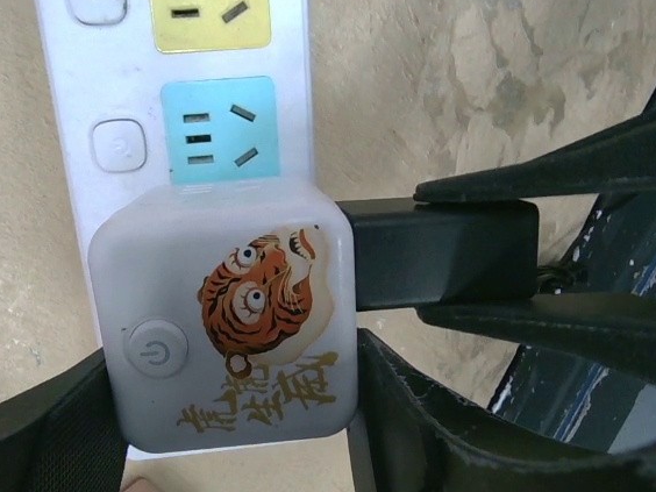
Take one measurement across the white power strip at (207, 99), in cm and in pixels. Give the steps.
Physical size ≈ 7.4 cm
Opposite edges: (58, 126), (309, 82)
Size in the image = √((309 − 58)² + (126 − 82)²) = 255 px
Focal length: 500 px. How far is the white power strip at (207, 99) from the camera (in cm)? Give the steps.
Depth = focal length × physical size / size in the image = 500 × 7.4 / 255 = 14.5 cm
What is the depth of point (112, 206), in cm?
15.0
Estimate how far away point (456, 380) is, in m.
0.273
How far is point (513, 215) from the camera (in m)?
0.124
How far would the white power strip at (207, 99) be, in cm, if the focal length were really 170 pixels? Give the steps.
Depth = focal length × physical size / size in the image = 170 × 7.4 / 255 = 4.9 cm
